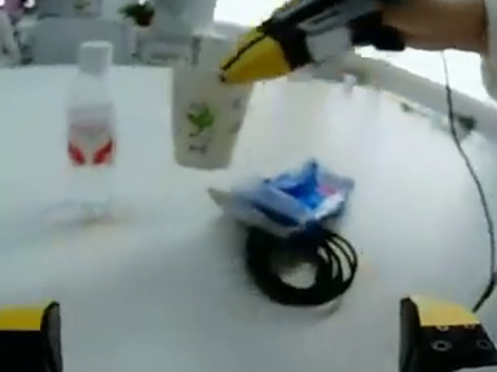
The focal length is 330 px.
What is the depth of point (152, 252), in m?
0.305
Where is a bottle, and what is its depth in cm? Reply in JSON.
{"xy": [90, 98], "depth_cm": 27.9}
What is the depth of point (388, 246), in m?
0.373
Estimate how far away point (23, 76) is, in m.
0.835
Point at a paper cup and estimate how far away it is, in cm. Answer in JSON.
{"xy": [207, 105], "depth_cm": 25.0}
